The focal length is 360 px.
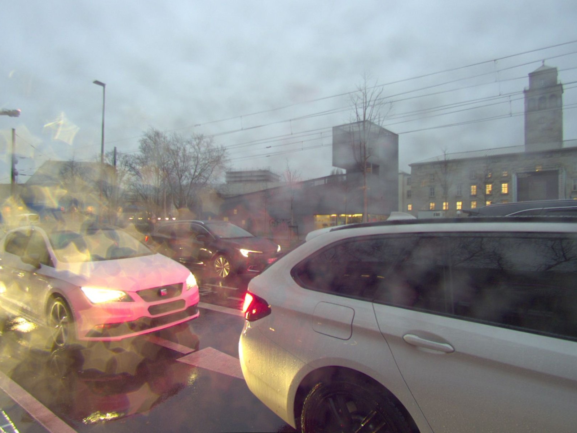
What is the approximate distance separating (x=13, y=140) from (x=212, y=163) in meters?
44.4

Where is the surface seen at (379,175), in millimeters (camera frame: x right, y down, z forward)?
(11347, -4983, 45880)

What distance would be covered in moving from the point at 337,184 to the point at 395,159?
9915 mm

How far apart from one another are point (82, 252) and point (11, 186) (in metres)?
29.1

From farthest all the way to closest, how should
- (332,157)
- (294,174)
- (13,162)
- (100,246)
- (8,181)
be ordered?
(332,157) → (13,162) → (8,181) → (294,174) → (100,246)

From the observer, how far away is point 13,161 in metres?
31.6

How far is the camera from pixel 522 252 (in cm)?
175

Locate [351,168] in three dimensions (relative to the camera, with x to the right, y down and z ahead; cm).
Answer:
(819, -617, 4824)

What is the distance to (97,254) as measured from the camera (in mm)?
5720

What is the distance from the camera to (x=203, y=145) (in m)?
78.4

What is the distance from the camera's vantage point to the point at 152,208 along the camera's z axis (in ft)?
195

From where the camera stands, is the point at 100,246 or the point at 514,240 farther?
the point at 100,246

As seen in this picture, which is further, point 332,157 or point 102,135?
point 332,157

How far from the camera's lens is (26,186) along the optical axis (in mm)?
28708

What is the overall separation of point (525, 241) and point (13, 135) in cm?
4107

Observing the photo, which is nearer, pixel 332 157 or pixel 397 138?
pixel 332 157

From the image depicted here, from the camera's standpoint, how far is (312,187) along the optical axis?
47.7 m

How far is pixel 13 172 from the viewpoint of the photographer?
31.7 metres

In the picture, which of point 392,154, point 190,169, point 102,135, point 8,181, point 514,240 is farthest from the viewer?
point 190,169

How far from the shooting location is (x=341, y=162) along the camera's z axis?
148 ft

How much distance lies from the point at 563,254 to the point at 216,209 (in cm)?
5951

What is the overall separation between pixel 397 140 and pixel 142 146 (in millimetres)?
43087

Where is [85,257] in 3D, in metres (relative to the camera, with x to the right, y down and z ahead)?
(-3.32, 0.65, 5.66)
